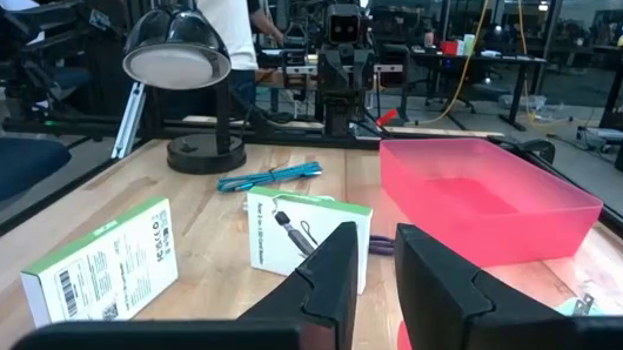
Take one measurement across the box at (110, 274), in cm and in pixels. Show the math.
Physical size: about 11.5 cm
Opposite edges: (33, 316), (173, 240)
Apparent size = sqrt((173 - 33)^2 + (316 - 240)^2) = 159 px
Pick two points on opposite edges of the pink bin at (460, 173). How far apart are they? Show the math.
Physical size: about 27.6 cm
Opposite edges: (381, 150), (575, 251)
Apparent size = sqrt((575 - 381)^2 + (251 - 150)^2) = 219 px
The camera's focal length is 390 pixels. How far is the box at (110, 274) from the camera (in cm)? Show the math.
Depth = focal length * physical size / apparent size = 390 * 11.5 / 159 = 28.2 cm
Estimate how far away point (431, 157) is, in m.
0.63
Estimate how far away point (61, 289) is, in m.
0.24
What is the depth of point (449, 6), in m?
4.26
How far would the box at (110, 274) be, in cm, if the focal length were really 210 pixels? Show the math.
Depth = focal length * physical size / apparent size = 210 * 11.5 / 159 = 15.2 cm
